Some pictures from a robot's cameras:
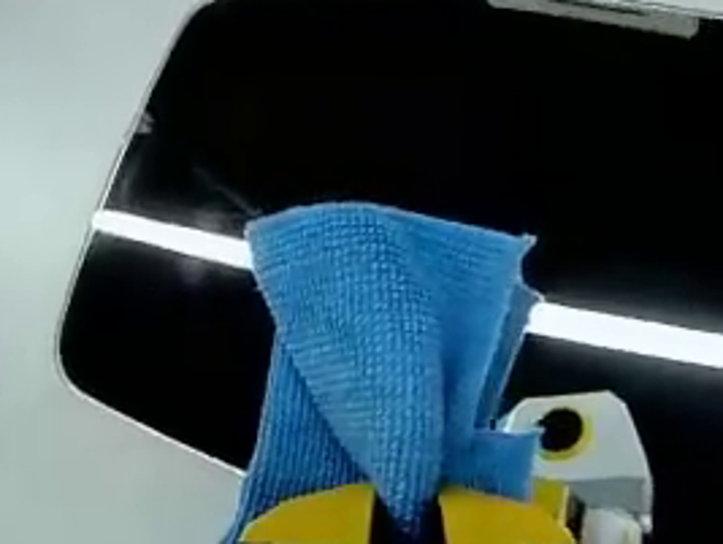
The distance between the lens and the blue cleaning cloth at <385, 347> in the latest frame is 11 centimetres.
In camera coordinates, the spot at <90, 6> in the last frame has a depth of 25 centimetres.
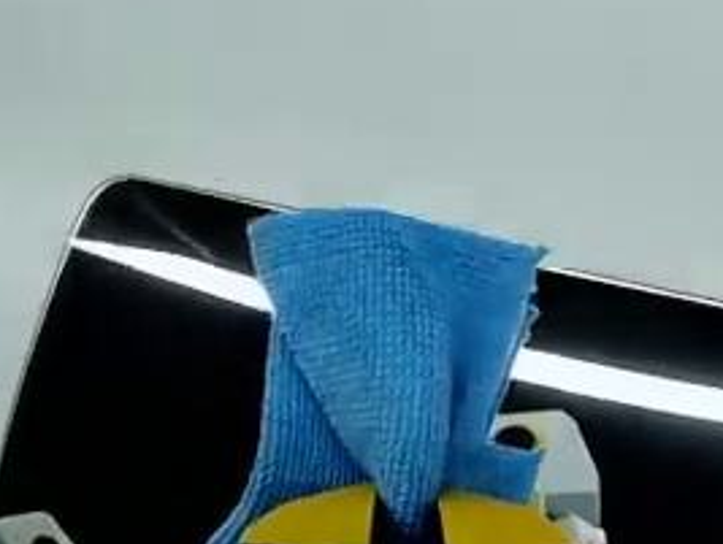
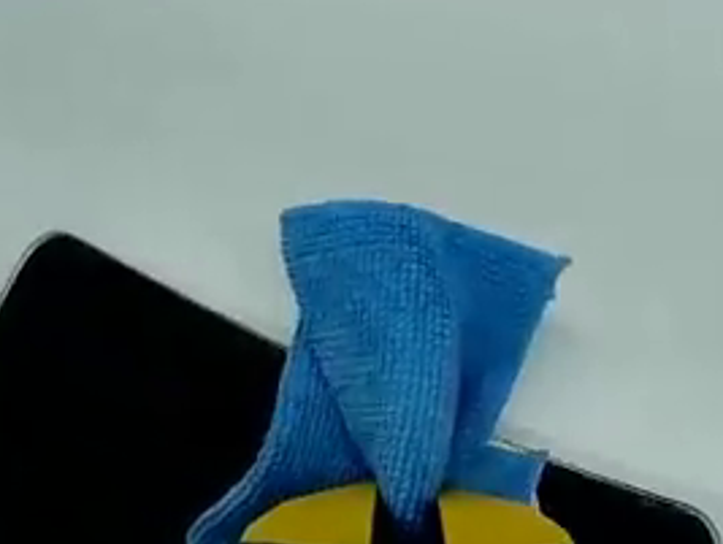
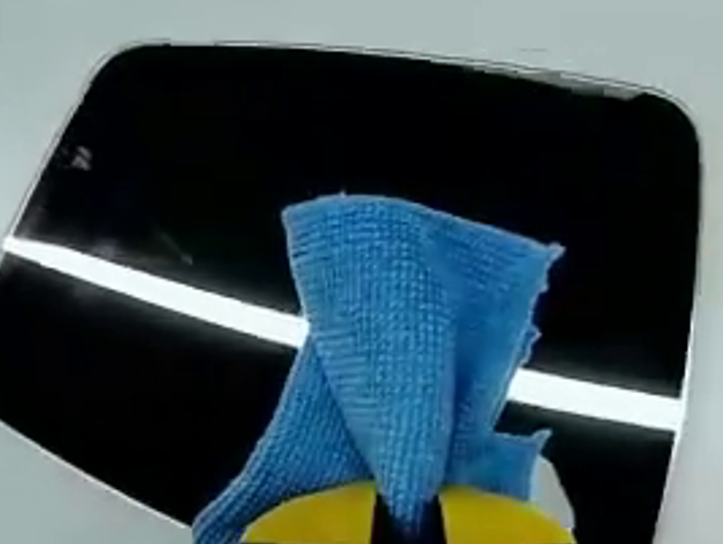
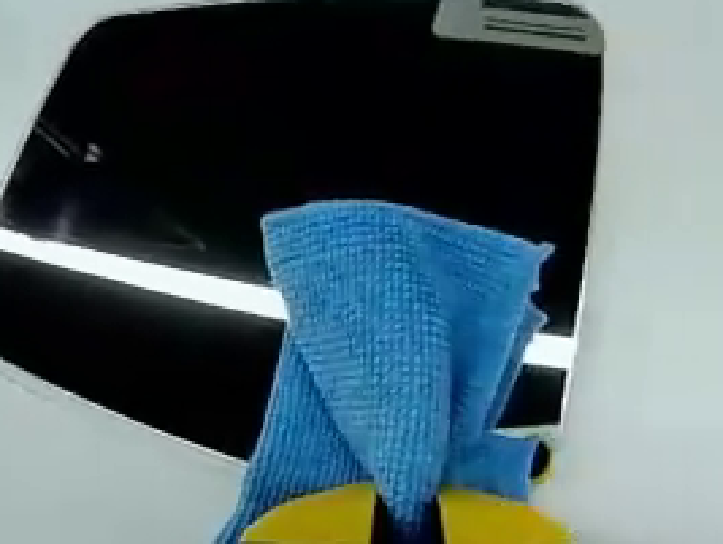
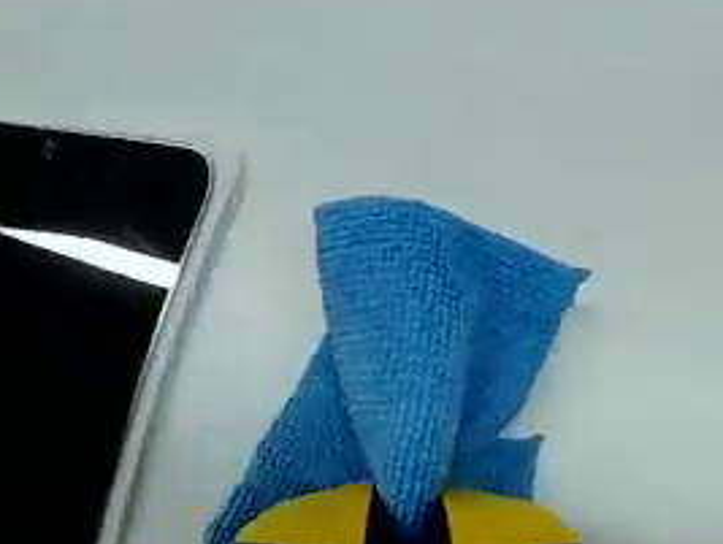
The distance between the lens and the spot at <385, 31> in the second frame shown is 18 centimetres.
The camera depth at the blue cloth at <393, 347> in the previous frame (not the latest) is 11 centimetres.
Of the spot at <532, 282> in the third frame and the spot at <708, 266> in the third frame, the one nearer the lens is the spot at <532, 282> in the third frame.
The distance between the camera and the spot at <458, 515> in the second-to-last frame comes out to 9 centimetres.
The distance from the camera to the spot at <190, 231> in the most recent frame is 16 centimetres.
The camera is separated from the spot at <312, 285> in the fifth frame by 12 centimetres.
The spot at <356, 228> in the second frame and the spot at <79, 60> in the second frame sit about 19 centimetres from each other.
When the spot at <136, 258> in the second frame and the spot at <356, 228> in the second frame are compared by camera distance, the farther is the spot at <136, 258> in the second frame.
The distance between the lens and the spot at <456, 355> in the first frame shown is 11 centimetres.
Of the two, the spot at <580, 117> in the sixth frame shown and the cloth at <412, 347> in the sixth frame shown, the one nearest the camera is the cloth at <412, 347> in the sixth frame shown.
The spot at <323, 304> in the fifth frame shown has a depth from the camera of 12 centimetres.
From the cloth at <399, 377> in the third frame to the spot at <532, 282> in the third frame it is 3 centimetres.
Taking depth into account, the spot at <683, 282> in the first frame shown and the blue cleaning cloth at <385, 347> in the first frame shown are 8 centimetres apart.
